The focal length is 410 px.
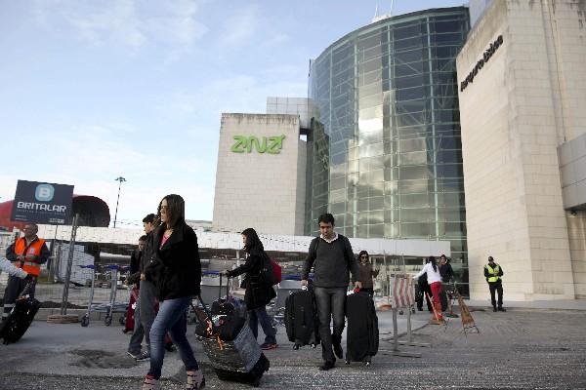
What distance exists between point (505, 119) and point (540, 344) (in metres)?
20.5

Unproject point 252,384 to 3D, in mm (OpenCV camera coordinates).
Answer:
(-354, 1660, 3568)

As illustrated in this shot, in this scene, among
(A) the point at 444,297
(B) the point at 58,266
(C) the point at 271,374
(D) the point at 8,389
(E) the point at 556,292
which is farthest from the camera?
(E) the point at 556,292

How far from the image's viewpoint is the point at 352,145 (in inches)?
1378

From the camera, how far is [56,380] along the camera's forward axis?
351 centimetres

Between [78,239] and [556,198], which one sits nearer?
[556,198]

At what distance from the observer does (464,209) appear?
30344 mm

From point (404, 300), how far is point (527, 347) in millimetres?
1828

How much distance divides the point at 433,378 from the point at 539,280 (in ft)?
65.2

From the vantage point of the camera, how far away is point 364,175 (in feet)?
111

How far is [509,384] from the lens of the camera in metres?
3.62

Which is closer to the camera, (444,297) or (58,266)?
(58,266)

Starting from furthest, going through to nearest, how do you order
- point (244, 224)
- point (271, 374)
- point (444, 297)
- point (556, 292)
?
point (244, 224), point (556, 292), point (444, 297), point (271, 374)

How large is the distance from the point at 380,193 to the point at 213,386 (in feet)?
98.8

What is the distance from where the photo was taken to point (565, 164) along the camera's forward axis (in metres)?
21.2

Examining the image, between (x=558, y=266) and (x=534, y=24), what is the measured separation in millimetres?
13772

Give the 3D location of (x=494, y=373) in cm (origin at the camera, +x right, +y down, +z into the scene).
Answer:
(202, 179, 408)

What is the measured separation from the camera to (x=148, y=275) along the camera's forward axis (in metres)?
3.51

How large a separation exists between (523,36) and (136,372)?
26.5 metres

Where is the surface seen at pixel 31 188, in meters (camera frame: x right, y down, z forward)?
(-6.57, -0.16, 10.27)

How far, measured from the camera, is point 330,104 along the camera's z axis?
38.2 metres

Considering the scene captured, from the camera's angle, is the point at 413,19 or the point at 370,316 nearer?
the point at 370,316

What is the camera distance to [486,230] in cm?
2527
